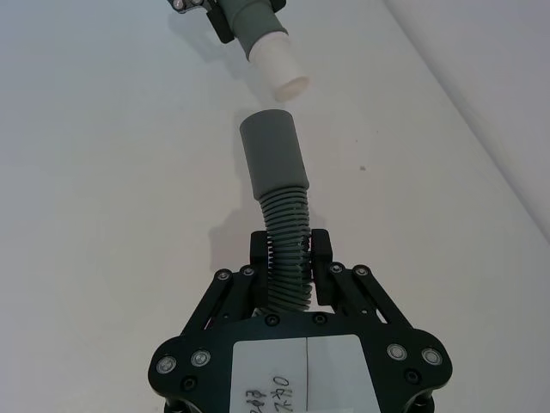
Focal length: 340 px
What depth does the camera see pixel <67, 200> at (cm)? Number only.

23.0

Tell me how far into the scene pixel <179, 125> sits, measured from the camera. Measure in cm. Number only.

26.1

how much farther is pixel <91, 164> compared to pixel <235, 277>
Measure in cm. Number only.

8.7

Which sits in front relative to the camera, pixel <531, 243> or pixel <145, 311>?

pixel <145, 311>

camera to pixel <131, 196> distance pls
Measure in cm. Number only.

24.2

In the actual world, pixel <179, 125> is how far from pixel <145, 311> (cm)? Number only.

13.8

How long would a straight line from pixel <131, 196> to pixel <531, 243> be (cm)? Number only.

37.4

